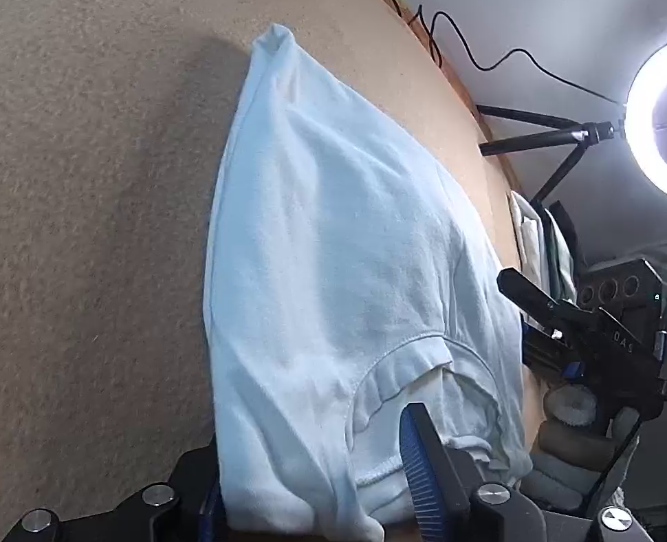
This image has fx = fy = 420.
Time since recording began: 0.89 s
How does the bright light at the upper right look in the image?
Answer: Overexposed, glowing white
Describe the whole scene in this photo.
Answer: A pale shirt lies on a tan, carpet-like surface, with its neckline toward the bottom of the photo. Black gripper jaws reach in from the bottom edge, and another black robotic gripper is at the right. Behind them are a glowing ring light on a black stand, some stacked or folded cloth and a grey background.
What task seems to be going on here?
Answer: Handling or folding a shirt
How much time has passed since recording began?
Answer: 0.89 s
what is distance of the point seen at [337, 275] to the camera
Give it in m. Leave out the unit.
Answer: 0.133
